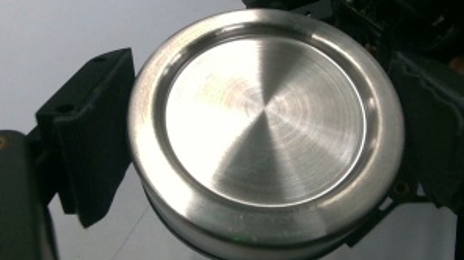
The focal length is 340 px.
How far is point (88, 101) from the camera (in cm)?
7.7
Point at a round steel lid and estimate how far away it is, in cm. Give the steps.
Location: (265, 126)
Endpoints: (169, 225), (353, 41)
Apparent size = √((353 − 169)² + (225 − 41)²) = 260 px
Physical size ≈ 6.9 cm
Depth = focal length × physical size ÷ apparent size = 340 × 6.9 ÷ 260 = 9.0 cm
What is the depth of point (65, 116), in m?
0.072
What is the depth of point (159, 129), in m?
0.081
